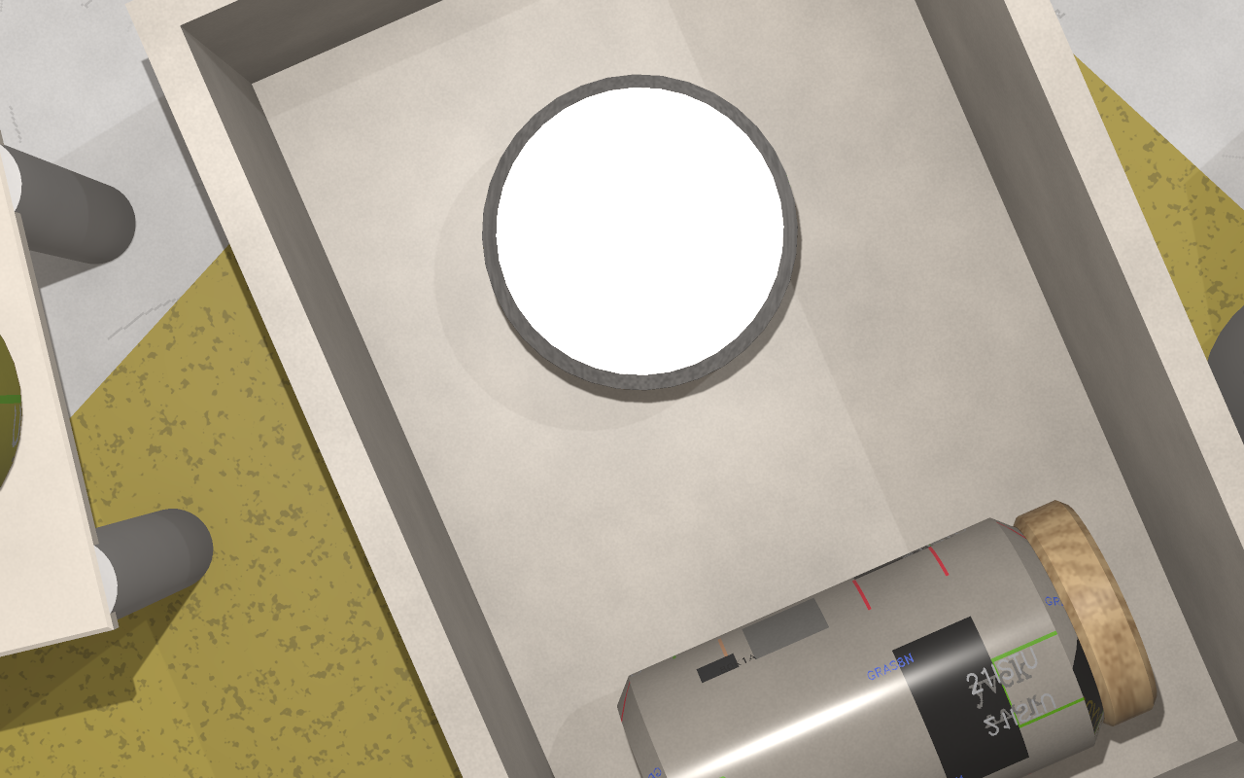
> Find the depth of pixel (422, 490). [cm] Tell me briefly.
69.9 centimetres or so.
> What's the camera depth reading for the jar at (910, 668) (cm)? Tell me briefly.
The camera is 65.6 centimetres from the jar at (910, 668).
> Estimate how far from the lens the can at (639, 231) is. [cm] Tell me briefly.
I'd say 68.5 centimetres.
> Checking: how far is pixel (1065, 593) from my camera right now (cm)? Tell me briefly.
Maybe 65.9 centimetres.
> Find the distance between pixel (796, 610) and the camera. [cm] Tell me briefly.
Pixel (796, 610) sits about 68.0 centimetres away.
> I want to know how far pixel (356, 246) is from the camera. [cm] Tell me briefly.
Approximately 72.0 centimetres.
